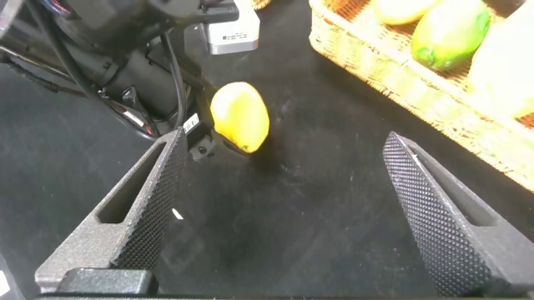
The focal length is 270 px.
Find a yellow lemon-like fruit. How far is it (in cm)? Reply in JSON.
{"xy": [238, 108], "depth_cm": 28.7}
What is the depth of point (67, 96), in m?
0.395
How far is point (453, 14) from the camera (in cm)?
26.3
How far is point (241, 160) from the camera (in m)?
0.321
